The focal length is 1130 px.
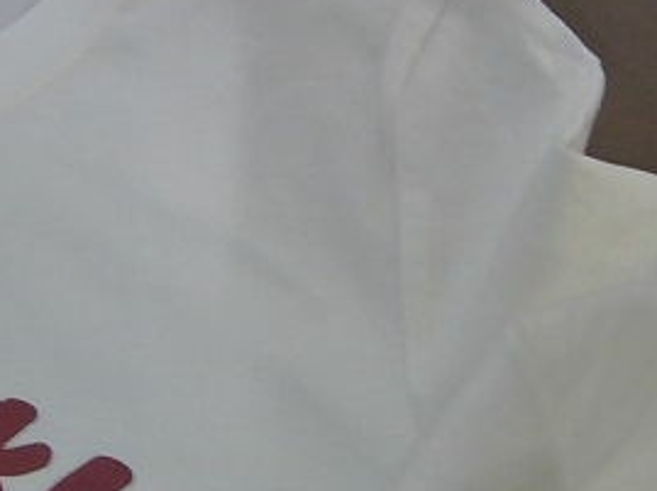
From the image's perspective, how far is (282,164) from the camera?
1.198ft

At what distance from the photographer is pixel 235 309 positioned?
0.368 m

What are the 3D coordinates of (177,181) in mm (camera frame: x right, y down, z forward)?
(-50, -21, 374)

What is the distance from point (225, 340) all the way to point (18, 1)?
142mm

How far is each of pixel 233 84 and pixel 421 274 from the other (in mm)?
87

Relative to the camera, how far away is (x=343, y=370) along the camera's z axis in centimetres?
36.0

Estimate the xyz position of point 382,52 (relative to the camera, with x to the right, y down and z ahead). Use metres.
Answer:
(0.017, -0.061, 0.358)

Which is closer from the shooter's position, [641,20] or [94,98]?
[641,20]

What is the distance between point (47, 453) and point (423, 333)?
0.134m

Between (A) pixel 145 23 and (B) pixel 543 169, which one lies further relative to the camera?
(A) pixel 145 23

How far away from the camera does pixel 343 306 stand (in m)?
0.360

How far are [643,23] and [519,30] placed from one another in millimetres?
35

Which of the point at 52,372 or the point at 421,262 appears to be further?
the point at 52,372

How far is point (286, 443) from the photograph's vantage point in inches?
14.28

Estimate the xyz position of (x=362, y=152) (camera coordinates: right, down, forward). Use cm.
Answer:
(1.1, -2.9, 35.9)

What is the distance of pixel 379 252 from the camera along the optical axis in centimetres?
35.7

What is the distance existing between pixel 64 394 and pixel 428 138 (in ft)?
0.488

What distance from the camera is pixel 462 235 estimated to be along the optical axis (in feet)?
1.154

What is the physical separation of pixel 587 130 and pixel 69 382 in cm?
18.6

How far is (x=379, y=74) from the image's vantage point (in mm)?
358

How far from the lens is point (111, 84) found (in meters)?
0.380
